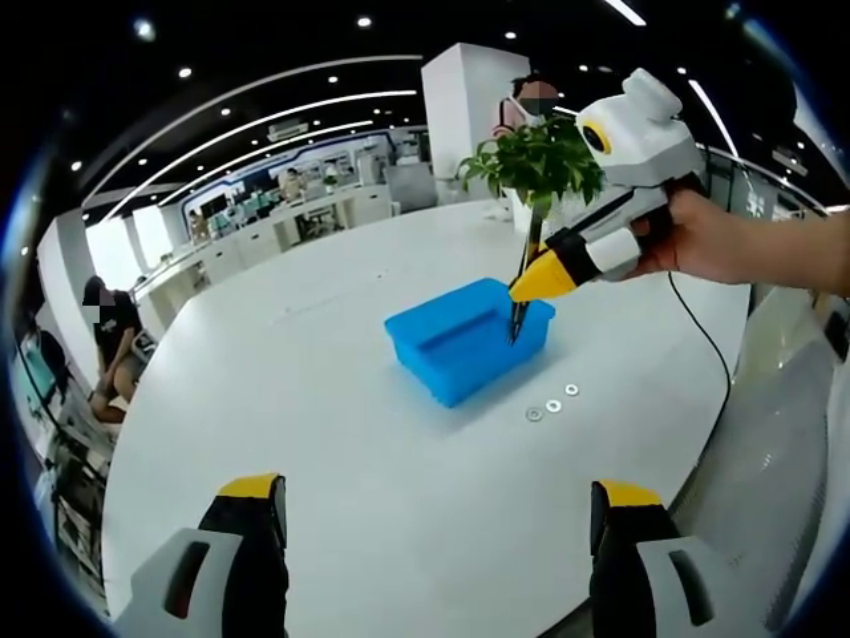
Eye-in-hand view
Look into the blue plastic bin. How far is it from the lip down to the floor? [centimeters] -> 4.9
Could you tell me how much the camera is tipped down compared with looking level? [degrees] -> 33
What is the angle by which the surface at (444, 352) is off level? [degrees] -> 2
